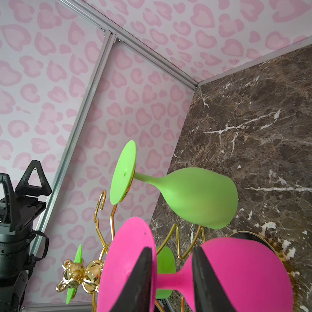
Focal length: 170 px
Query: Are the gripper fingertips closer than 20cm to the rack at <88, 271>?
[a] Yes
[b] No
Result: a
